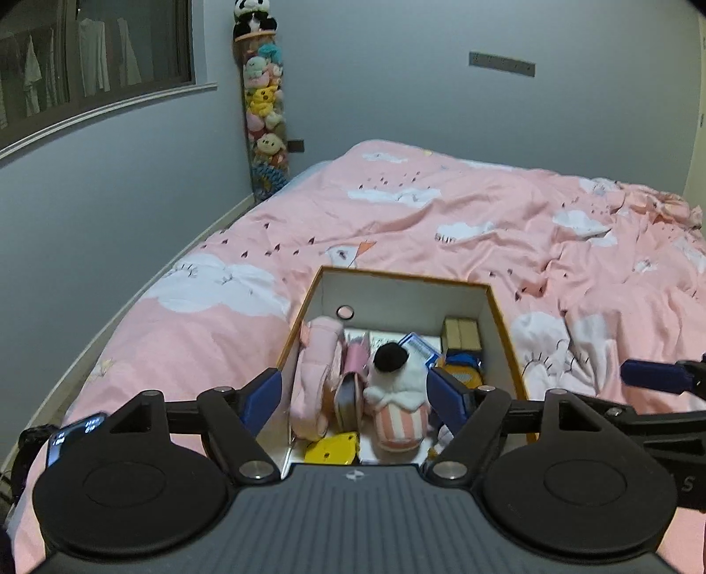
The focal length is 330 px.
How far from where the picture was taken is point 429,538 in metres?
0.043

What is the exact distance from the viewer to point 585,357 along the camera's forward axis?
14.33 inches

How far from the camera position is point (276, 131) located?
5.953 ft

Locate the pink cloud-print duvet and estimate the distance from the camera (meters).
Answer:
[486, 228], 0.639 meters

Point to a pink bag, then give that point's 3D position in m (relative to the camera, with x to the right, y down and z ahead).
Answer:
(315, 375), at (-0.036, 0.070, 0.299)

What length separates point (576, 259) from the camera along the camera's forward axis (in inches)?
22.23

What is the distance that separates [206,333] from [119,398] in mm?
112

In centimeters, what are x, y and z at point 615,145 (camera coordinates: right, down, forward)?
(163.7, -95.5, 141.4)

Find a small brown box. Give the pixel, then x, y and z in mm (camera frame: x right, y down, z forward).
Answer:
(461, 334), at (132, 43, 390)

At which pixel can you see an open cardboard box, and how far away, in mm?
(412,303), 414 mm

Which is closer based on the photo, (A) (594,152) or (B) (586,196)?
(B) (586,196)

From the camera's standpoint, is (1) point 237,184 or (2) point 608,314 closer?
(2) point 608,314

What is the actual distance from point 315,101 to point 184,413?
2099 millimetres

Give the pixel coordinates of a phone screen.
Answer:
(72,434)

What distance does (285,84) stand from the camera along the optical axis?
172.0 centimetres

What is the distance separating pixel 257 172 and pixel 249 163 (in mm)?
94

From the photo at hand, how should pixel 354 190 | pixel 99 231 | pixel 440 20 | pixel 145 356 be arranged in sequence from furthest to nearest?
pixel 440 20
pixel 99 231
pixel 354 190
pixel 145 356

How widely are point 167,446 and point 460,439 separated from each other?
69mm

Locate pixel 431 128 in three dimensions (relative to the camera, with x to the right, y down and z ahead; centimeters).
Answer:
(45.4, -99.8, 172.3)

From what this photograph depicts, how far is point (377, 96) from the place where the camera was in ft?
5.521

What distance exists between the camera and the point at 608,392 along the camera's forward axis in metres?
0.311

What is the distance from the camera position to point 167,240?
56.05 inches
